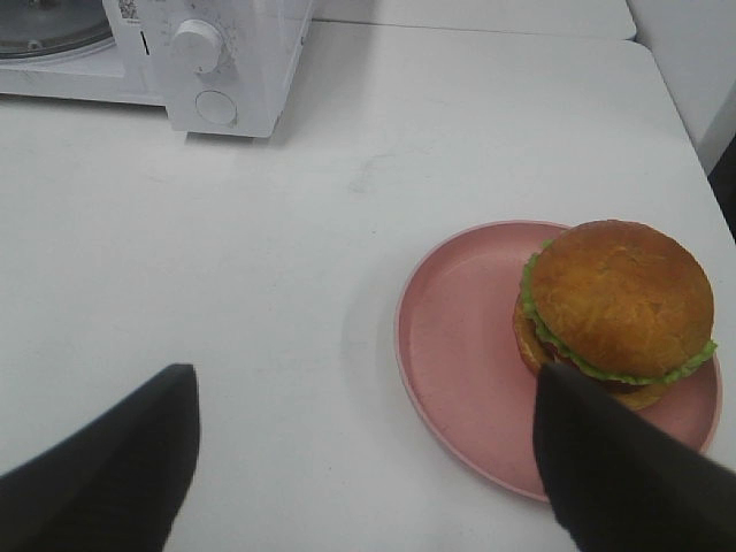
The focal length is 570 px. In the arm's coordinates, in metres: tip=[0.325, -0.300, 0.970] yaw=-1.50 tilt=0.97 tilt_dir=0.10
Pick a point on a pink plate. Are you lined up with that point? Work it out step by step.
Pink plate: pixel (455, 346)
Spot straight below the gripper: below the picture
Offset right in the picture ≈ 0.056 m
Offset up in the picture ≈ 0.128 m
Picture right, in the arm's axes = (cos(yaw), sin(yaw)) = (cos(-1.50), sin(-1.50)) = (0.071, -0.997)
Picture up, in the arm's axes = (-sin(yaw), cos(yaw)) = (0.997, 0.071)
Move = offset right × picture right + offset up × picture up = 0.056 × (0.071, -0.997) + 0.128 × (0.997, 0.071) = (0.132, -0.047) m
Goal = tip + move = (0.325, -0.300) + (0.132, -0.047) = (0.457, -0.347) m
Length of the move = √(0.132² + (-0.047)²) = 0.140 m
Lined up (within 0.02 m)? 0.140 ≥ 0.02, so no
